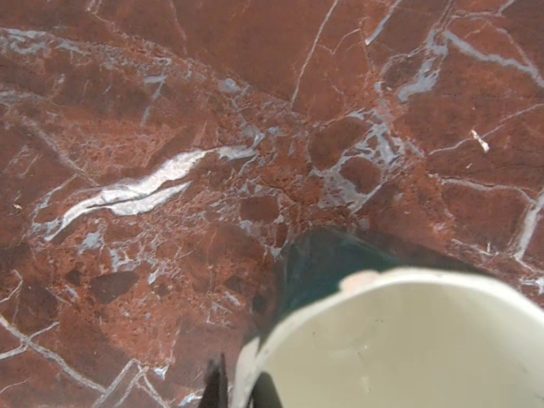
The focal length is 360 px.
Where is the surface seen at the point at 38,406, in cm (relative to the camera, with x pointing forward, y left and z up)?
(19.7, 13.3, -10.7)

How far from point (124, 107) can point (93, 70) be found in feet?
0.084

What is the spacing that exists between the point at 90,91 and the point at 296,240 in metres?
0.133

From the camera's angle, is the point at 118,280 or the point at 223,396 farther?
the point at 118,280

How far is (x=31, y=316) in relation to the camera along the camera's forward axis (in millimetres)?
194

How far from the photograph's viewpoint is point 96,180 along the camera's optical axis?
18.8cm

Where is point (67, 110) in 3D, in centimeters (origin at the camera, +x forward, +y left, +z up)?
(18.6, 11.2, 4.8)

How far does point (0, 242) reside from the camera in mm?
191

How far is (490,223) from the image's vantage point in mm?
190

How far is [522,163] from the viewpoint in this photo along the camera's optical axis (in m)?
0.188

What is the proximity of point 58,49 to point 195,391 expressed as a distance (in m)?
0.189

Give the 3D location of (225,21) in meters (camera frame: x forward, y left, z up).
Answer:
(0.183, 0.025, 0.089)

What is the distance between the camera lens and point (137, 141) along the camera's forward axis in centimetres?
18.7

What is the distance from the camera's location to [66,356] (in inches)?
7.68

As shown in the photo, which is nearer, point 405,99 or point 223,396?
point 223,396

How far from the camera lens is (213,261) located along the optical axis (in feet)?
0.628

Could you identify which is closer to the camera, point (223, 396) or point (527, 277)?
point (223, 396)

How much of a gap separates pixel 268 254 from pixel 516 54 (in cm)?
15.3

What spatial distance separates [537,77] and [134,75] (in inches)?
7.95

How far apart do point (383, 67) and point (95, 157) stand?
15.7 cm

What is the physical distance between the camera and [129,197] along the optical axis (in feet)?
0.620
